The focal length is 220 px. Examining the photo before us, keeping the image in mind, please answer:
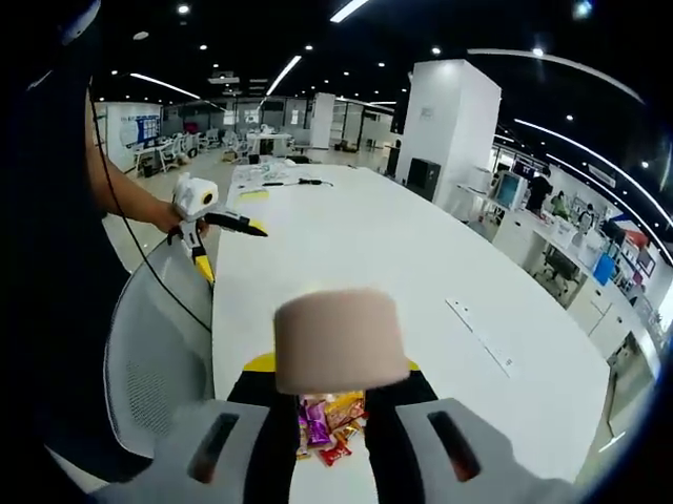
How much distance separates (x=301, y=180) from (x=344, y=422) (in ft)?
4.078

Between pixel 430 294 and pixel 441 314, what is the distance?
7.5 centimetres

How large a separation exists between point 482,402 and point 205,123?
8331 millimetres

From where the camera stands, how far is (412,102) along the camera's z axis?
2.734m

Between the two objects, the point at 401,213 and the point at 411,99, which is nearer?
the point at 401,213

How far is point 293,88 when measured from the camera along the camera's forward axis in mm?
5425

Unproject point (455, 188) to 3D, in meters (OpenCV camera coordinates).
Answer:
(1.731, -0.935, 2.715)

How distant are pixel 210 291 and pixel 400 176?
344.2 cm

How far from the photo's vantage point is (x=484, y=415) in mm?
267

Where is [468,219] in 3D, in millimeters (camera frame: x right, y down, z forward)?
(2198, -561, 3121)

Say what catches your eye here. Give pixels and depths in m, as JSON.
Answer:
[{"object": "tan block", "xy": [340, 341], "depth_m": 0.059}]

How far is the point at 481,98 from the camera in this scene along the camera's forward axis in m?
2.011

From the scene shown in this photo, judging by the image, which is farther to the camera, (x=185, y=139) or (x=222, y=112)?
(x=222, y=112)

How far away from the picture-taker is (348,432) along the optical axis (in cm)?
25.4

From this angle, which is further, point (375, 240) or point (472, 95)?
point (472, 95)

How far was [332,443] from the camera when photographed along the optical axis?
234 mm

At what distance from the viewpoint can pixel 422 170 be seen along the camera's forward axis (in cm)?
259.3

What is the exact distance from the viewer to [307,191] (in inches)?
45.51
